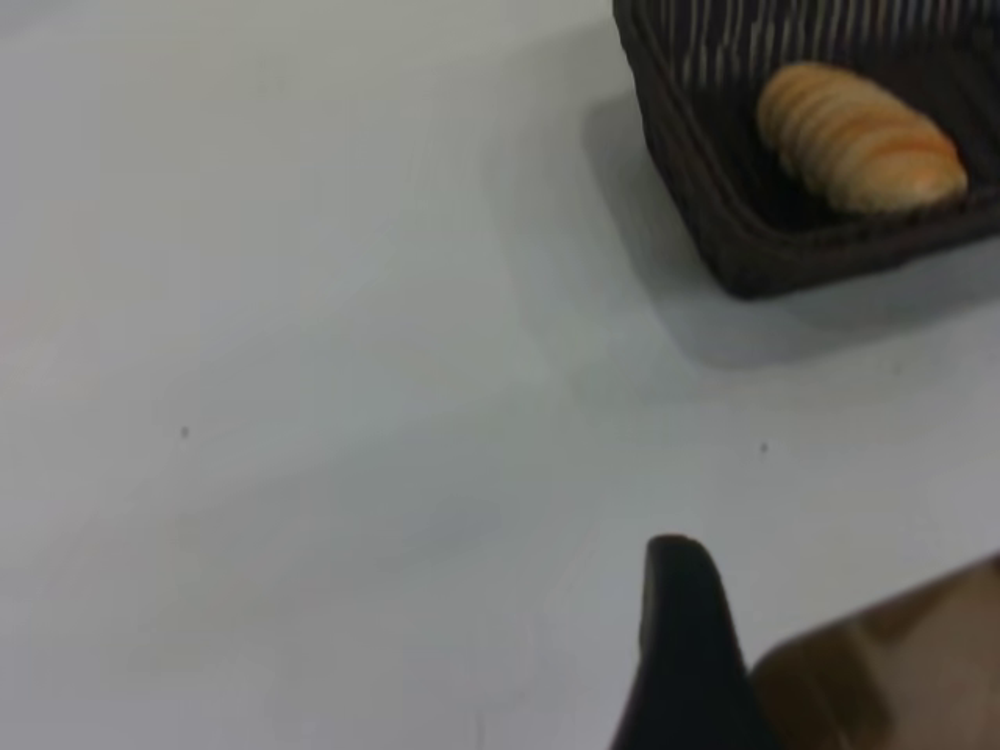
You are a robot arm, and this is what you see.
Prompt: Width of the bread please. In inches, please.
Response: 2.5

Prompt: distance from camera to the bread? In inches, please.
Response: 18.3

